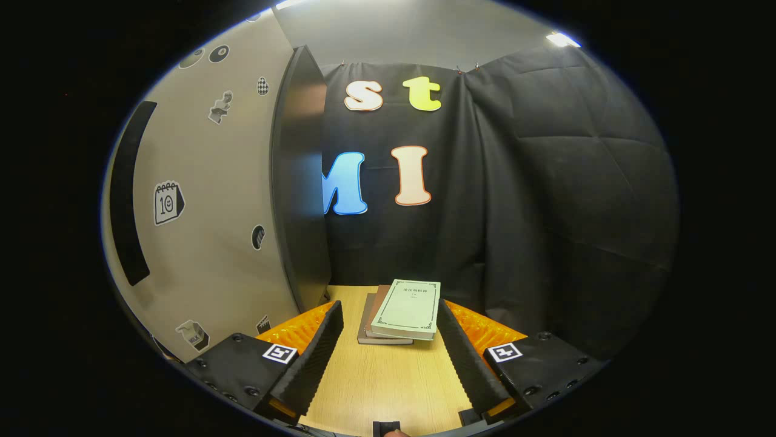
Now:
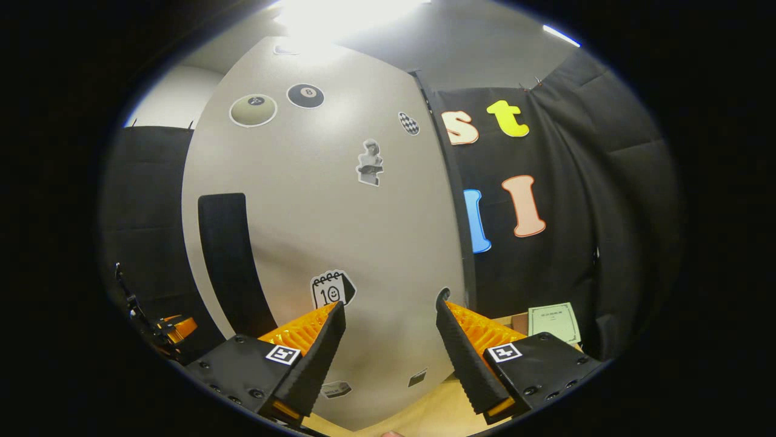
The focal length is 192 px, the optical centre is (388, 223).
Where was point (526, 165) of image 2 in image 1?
[424, 138]
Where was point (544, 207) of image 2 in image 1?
[434, 180]
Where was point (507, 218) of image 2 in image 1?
[389, 185]
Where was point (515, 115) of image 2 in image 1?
[432, 91]
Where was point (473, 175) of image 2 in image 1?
[363, 139]
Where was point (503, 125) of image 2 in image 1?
[414, 98]
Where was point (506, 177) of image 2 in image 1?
[397, 145]
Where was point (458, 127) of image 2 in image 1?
[363, 95]
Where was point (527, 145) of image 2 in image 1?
[432, 120]
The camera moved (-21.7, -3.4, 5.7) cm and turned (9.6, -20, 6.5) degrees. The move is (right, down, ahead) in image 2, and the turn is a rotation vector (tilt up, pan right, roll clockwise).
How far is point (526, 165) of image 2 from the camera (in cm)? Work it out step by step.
Same point in image 1: (424, 138)
Lens distortion: too large to triangulate
Depth: about 60.0 cm
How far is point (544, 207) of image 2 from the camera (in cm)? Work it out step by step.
Same point in image 1: (434, 180)
Lens distortion: too large to triangulate
Depth: about 57.3 cm
